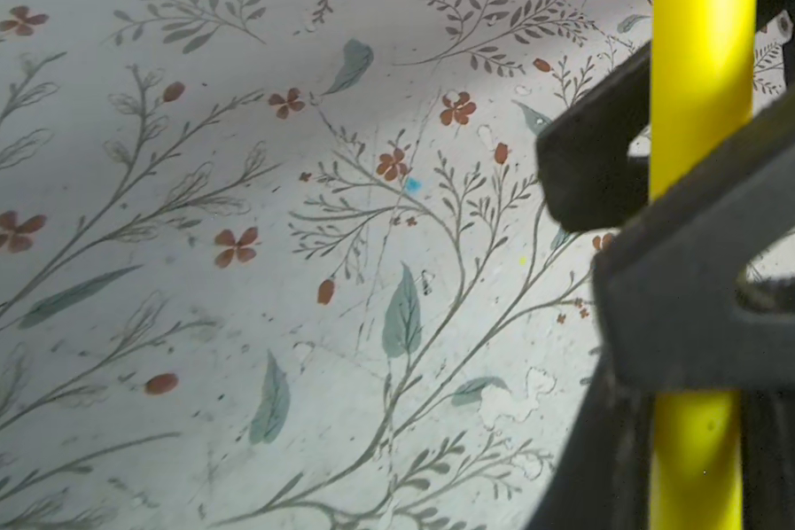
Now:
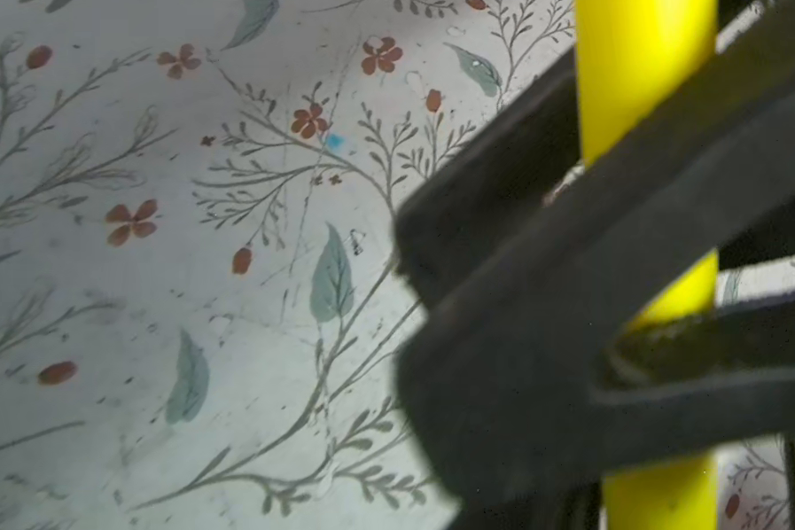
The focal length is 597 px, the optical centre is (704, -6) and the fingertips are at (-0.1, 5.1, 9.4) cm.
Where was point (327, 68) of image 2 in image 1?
[410, 117]
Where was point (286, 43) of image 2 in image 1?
[377, 92]
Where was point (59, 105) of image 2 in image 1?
[186, 135]
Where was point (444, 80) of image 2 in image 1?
[511, 134]
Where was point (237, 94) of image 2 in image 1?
[332, 136]
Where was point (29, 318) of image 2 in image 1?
[143, 329]
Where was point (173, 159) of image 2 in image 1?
[274, 191]
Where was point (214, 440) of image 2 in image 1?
[289, 464]
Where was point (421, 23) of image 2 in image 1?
[493, 81]
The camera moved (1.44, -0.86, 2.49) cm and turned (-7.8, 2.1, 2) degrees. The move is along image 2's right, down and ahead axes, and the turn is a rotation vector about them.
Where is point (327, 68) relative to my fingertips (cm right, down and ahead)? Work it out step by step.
Same point in image 1: (410, 117)
Lens distortion: small
Corrected for the turn = (410, 117) rotated by (7.8, -2.1, -2) degrees = (392, 46)
Shift in x = 392 - 327 = 65 px
Pixels from centre = 392 - 704 = -312 px
Depth = (focal length · move right - pixels from centre · move ahead) / shift = (597 · 1.44 - (-312) · 2.49) / 65 = (859.68 - (-776.88)) / 65 = 1636.56 / 65 = 25.2 cm
Right of the camera ≈ -15.8 cm
Down from the camera ≈ 2.9 cm
Offset = (right, down, depth) - fingertips = (-15.8, 2.9, 25.2) - (-0.1, 5.1, 9.4) = (-15.7, -2.2, 15.8) cm
Is that point where the fingertips would close? no
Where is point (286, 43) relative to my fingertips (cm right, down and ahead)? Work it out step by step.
Same point in image 1: (377, 92)
Lens distortion: small
Corrected for the turn = (377, 92) rotated by (7.8, -2.1, -2) degrees = (355, 23)
Shift in x = 355 - 286 = 69 px
Pixels from centre = 355 - 704 = -349 px
Depth = (focal length · move right - pixels from centre · move ahead) / shift = (597 · 1.44 - (-349) · 2.49) / 69 = (859.68 - (-869.01)) / 69 = 1728.69 / 69 = 25.1 cm
Right of the camera ≈ -17.5 cm
Down from the camera ≈ 1.9 cm
Offset = (right, down, depth) - fingertips = (-17.5, 1.9, 25.1) - (-0.1, 5.1, 9.4) = (-17.4, -3.2, 15.7) cm
Is that point where the fingertips would close? no
